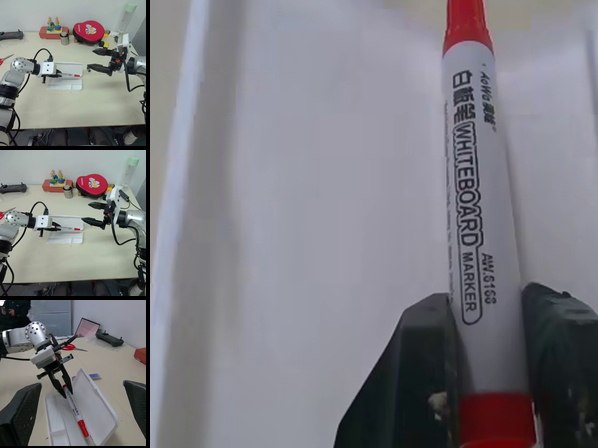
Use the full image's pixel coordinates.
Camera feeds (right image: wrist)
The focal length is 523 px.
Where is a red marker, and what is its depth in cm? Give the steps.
Pixel: (473, 209)
Opposite edges: (448, 219), (513, 214)
Span in the image = √((513 - 448)² + (219 - 214)²) = 65 px
True span ≈ 1.3 cm
Depth = focal length × true span / span in the image = 523 × 1.3 / 65 = 10.5 cm
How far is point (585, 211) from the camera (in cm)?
16.5
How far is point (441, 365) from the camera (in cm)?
7.3
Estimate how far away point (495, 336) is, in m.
0.089
